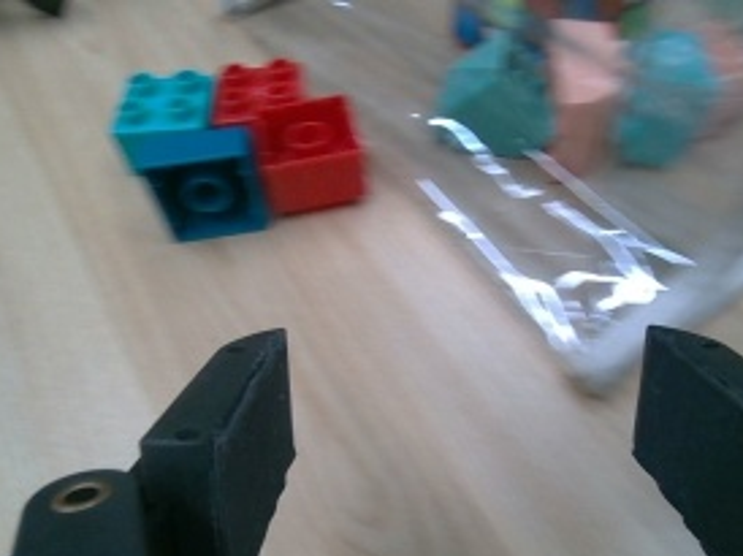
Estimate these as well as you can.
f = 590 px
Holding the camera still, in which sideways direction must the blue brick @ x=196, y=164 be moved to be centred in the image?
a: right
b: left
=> a
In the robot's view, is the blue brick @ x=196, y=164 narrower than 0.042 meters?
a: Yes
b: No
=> a
